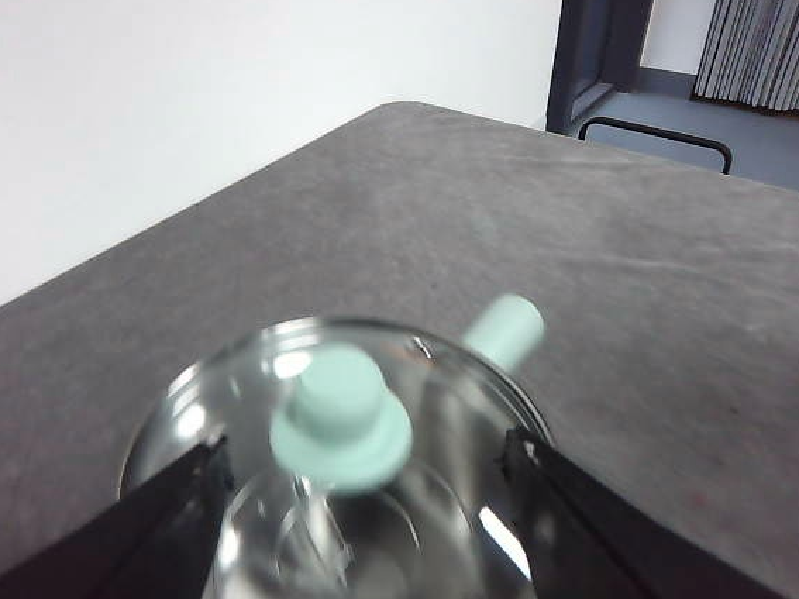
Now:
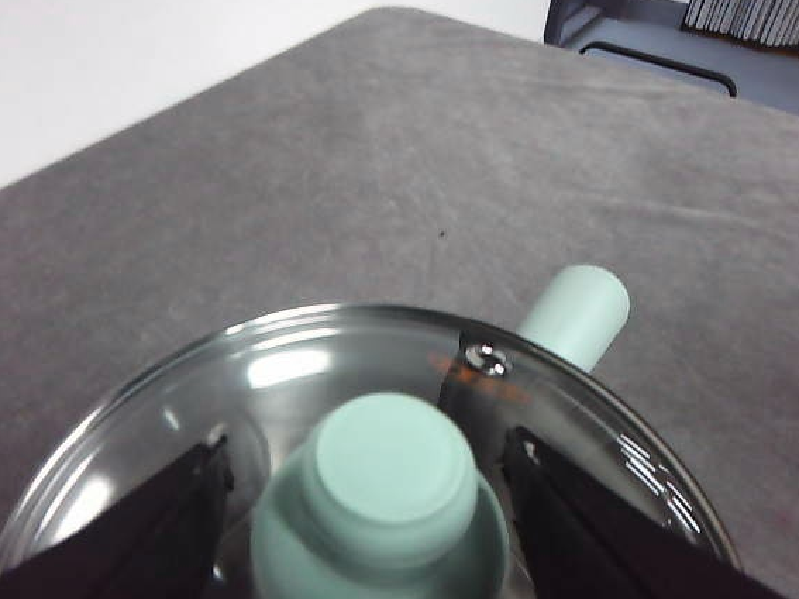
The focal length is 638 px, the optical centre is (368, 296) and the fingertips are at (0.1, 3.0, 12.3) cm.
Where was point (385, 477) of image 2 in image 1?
[337, 383]
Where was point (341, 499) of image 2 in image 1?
[314, 392]
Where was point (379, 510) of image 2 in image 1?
[332, 392]
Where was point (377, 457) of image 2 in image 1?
[334, 375]
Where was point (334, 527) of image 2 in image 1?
[312, 407]
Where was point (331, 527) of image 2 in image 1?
[310, 410]
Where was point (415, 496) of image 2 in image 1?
[352, 392]
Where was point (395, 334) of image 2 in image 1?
[364, 340]
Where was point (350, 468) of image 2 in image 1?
[320, 380]
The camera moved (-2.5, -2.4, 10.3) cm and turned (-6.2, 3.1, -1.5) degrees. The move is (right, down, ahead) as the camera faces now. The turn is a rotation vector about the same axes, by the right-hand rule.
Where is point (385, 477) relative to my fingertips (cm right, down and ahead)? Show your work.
Match in image 1: (337, 383)
Lens distortion: small
Corrected for the turn = (337, 383) rotated by (6.2, -3.1, 1.5) degrees = (301, 312)
Shift in y = 312 − 477 = -165 px
Pixels from centre = 312 − 296 = 16 px
Depth = (focal length × move down − pixels from centre × move ahead) / shift = (638 × (-2.4) − 16 × 10.3) / (-165) = (-1531.2 − 164.8) / (-165) = -1696 / (-165) = 10.3 cm
Right of the camera = (x − centre x) × depth / focal length = (385 − 368) × 10.3 / 638 = 0.3 cm
Down from the camera = (y − centre y) × depth / focal length = (477 − 296) × 10.3 / 638 = 2.9 cm
Offset = (right, down, depth) − fingertips = (0.3, 2.9, 10.3) − (0.1, 3.0, 12.3) = (0.2, -0.1, -2.0) cm
Would closing now pinch that exact spot? yes
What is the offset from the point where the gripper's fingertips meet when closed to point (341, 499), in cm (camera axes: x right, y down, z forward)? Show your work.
Match in image 1: (314, 392)
Lens distortion: small
Corrected for the turn = (314, 392) rotated by (6.2, -3.1, 1.5) degrees = (278, 321)
Shift in y = 321 − 499 = -178 px
Pixels from centre = 321 − 296 = 25 px
Depth = (focal length × move down − pixels from centre × move ahead) / shift = (638 × (-2.4) − 25 × 10.3) / (-178) = (-1531.2 − 257.5) / (-178) = -1788.7 / (-178) = 10.0 cm
Right of the camera = (x − centre x) × depth / focal length = (341 − 368) × 10.0 / 638 = -0.4 cm
Down from the camera = (y − centre y) × depth / focal length = (499 − 296) × 10.0 / 638 = 3.2 cm
Offset = (right, down, depth) − fingertips = (-0.4, 3.2, 10.0) − (0.1, 3.0, 12.3) = (-0.5, 0.2, -2.3) cm
Would closing now pinch that exact spot? yes
